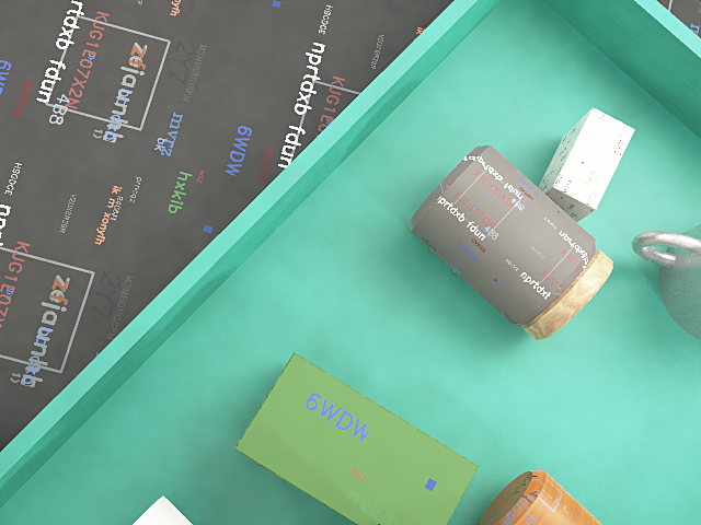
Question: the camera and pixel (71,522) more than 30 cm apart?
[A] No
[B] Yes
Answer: [B]

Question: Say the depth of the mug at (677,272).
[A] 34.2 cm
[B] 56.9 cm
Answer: [B]

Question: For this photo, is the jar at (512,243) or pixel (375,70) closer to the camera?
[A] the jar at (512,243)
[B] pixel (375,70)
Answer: [A]

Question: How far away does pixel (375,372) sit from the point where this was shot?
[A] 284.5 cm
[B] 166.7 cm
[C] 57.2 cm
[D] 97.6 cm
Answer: [C]

